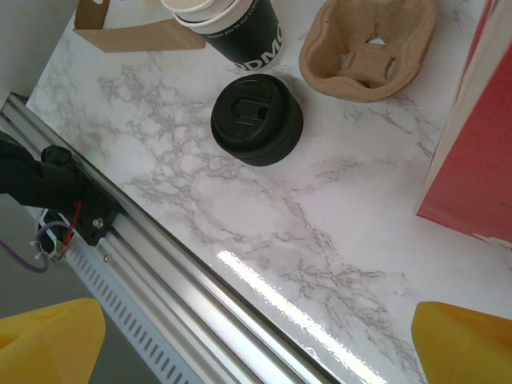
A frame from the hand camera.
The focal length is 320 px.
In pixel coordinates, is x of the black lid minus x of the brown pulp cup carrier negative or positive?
Negative
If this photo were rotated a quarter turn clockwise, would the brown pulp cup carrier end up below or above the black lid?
Below
